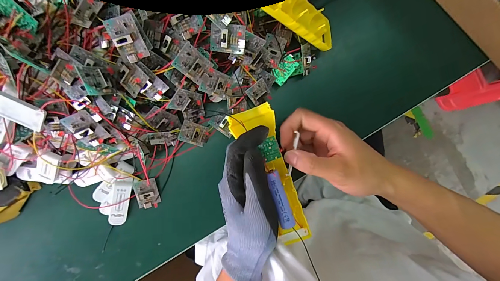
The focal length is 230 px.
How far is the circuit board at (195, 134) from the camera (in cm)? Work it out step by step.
Endpoints: (180, 129), (208, 139)
Actual size: about 3.7 cm
Size in the image = sqrt((208 - 180)^2 + (139 - 129)^2) = 30 px
Depth = focal length * actual size / size in the image = 230 * 3.7 / 30 = 28.4 cm
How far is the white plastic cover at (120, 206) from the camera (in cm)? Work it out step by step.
Endpoints: (123, 180), (115, 225)
Actual size: about 5.7 cm
Size in the image = sqrt((123 - 115)^2 + (225 - 180)^2) = 46 px
Depth = focal length * actual size / size in the image = 230 * 5.7 / 46 = 28.5 cm
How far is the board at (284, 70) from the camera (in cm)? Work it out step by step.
Endpoints: (295, 59), (274, 81)
Actual size: about 3.8 cm
Size in the image = sqrt((295 - 274)^2 + (81 - 59)^2) = 30 px
Depth = focal length * actual size / size in the image = 230 * 3.8 / 30 = 29.1 cm
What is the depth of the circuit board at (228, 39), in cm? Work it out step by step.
Endpoints: (210, 39), (245, 39)
Actual size: about 3.4 cm
Size in the image = 245 - 210 = 35 px
Depth = focal length * actual size / size in the image = 230 * 3.4 / 35 = 22.3 cm
